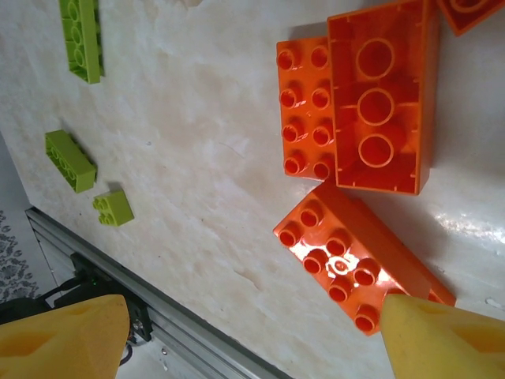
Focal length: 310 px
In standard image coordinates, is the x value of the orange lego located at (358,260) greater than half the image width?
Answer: yes
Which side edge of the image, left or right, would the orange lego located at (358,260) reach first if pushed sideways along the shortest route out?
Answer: right
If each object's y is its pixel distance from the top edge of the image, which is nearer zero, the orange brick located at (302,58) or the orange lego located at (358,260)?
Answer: the orange brick
